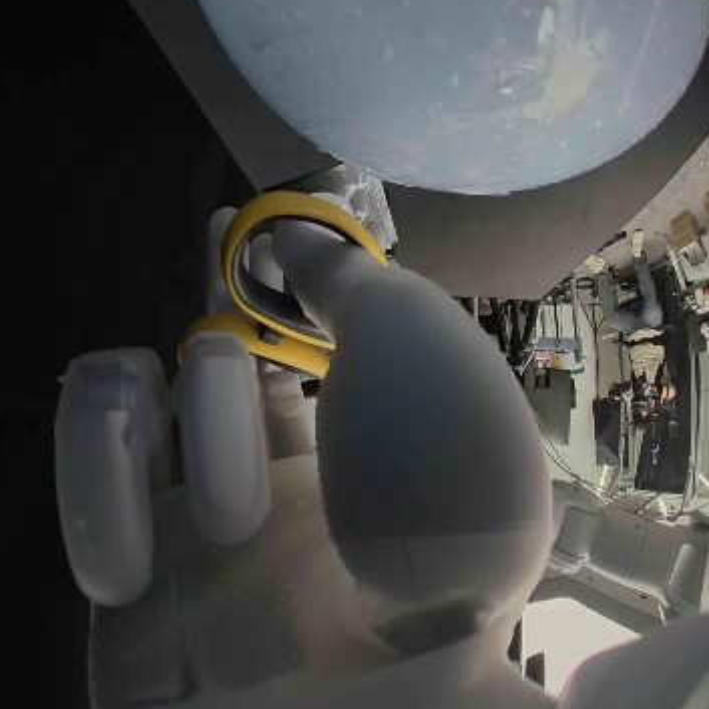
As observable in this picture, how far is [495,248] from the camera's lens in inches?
16.56

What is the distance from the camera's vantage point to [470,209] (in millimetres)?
343

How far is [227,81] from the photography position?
181 mm

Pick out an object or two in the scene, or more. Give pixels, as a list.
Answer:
- yellow-handled scissors [280,272]
- pale blue balloon [446,5]

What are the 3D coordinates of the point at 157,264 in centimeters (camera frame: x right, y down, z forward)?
(-42.9, -15.4, 47.8)

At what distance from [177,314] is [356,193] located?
0.491 metres

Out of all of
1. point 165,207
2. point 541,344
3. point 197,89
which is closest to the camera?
point 197,89

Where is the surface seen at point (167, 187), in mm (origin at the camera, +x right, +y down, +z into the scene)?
(-420, -301, 471)

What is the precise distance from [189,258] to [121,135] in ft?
0.971

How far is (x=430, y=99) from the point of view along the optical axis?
0.045m

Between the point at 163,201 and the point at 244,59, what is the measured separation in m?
0.604

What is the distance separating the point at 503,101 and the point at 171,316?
67.7 cm

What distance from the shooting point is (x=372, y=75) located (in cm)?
4.4

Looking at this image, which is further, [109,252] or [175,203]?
[175,203]

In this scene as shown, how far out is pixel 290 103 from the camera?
59mm

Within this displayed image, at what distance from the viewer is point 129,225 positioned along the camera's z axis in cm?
38.7

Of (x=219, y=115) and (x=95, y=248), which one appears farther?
(x=95, y=248)

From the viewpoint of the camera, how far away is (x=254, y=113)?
0.719 feet
